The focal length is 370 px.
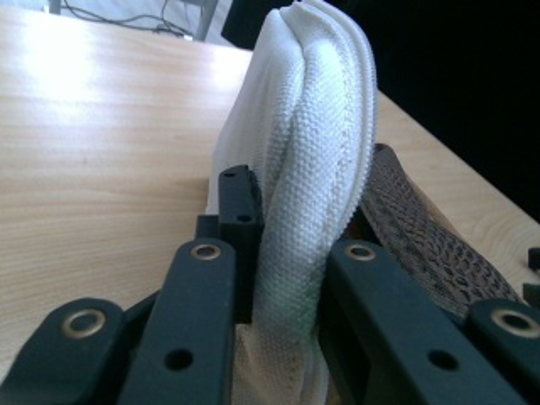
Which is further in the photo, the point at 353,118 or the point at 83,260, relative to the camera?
the point at 83,260

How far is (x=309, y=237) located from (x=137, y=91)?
0.303 metres

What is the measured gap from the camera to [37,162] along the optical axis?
0.728 feet

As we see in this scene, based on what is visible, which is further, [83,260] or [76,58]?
[76,58]

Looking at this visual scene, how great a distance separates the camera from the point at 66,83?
0.966 ft

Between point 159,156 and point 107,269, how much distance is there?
114 millimetres

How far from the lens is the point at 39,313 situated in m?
0.160

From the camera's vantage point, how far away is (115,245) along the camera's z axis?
0.204 meters

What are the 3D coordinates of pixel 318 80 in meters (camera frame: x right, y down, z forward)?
(0.011, -0.029, 0.089)

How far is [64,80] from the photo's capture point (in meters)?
0.298

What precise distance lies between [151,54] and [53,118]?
0.178m

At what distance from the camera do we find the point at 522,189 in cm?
78.9

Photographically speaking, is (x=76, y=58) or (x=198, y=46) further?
(x=198, y=46)

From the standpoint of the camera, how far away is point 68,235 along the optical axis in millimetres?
195

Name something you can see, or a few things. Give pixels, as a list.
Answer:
- outer skin (427, 245)

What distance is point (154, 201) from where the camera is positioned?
0.796 ft

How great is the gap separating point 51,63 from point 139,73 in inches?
3.19

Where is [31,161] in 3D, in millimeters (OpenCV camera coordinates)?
(-152, -26, 220)
